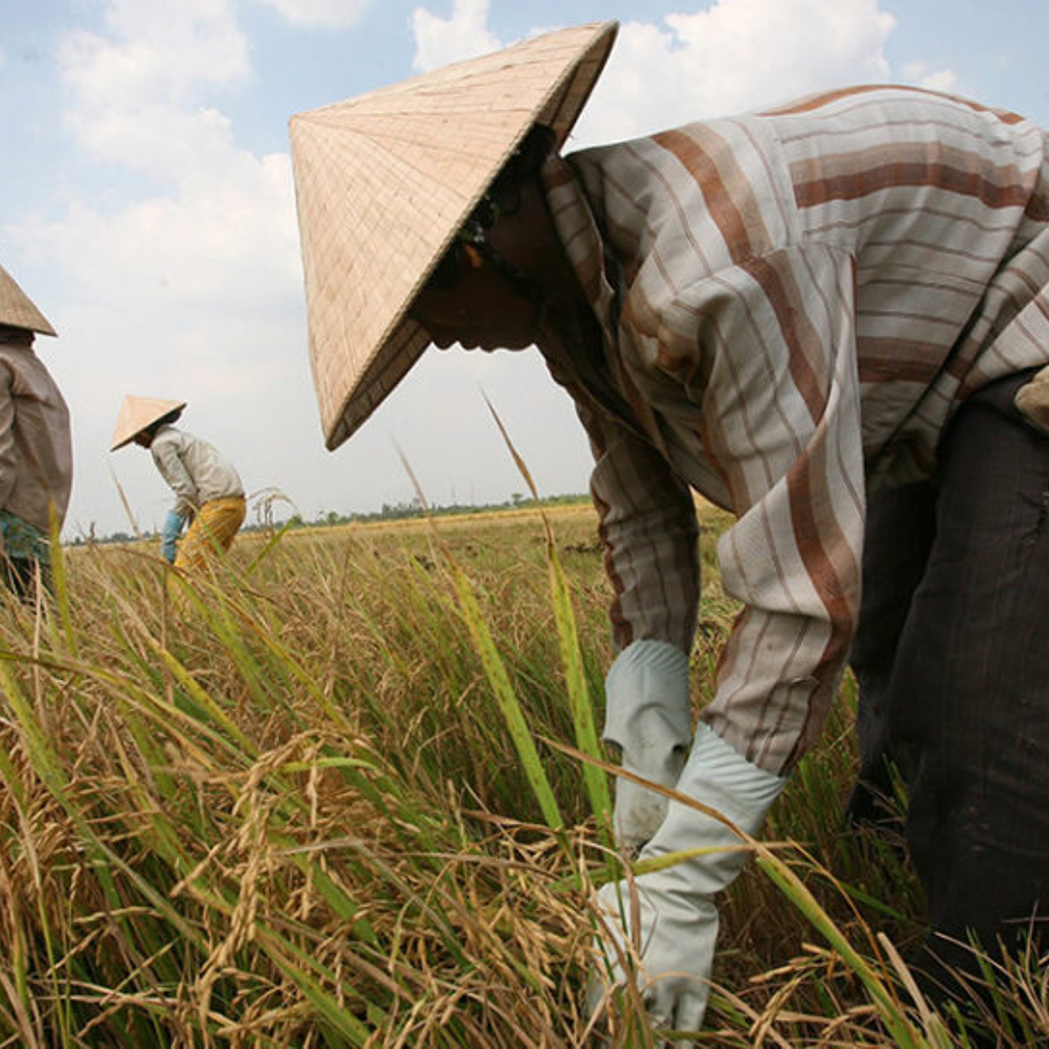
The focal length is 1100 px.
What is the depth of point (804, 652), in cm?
90.2
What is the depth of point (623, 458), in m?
1.29
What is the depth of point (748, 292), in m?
0.89
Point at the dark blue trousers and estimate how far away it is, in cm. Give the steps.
Location: (975, 677)
Edge pixels: (946, 988), (986, 394)
Span in the image = √((986 - 946)² + (988 - 394)²) = 595 px
Physical span ≈ 55.5 cm
Distance = focal length · physical span / span in the image = 1100 · 55.5 / 595 = 102.6 cm
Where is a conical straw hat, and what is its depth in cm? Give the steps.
Location: (414, 198)
Edge pixels: (317, 406), (583, 25)
Span in the image = √((583 - 317)² + (406 - 25)²) = 465 px
Physical span ≈ 42.6 cm
Distance = focal length · physical span / span in the image = 1100 · 42.6 / 465 = 100.8 cm
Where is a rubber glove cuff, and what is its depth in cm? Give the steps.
Location: (684, 888)
Edge pixels: (650, 1019), (734, 750)
Span in the image = √((734 - 650)² + (1019 - 750)²) = 282 px
Physical span ≈ 23.3 cm
Distance = focal length · physical span / span in the image = 1100 · 23.3 / 282 = 90.9 cm
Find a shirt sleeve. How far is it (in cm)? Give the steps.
Location: (784, 488)
Edge pixels: (780, 250), (784, 765)
Span in the image = √((784 - 780)² + (765 - 250)²) = 515 px
Physical span ≈ 42.4 cm
Distance = focal length · physical span / span in the image = 1100 · 42.4 / 515 = 90.6 cm
